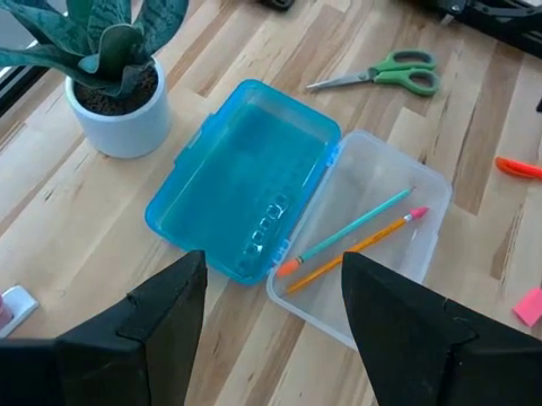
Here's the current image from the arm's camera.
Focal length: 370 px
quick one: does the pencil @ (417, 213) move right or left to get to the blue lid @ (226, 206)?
Left
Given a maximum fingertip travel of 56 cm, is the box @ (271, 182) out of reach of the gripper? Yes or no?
No
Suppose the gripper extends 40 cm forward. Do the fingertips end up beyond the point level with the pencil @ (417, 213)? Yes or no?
Yes
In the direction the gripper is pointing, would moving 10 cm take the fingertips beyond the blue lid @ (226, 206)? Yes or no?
No
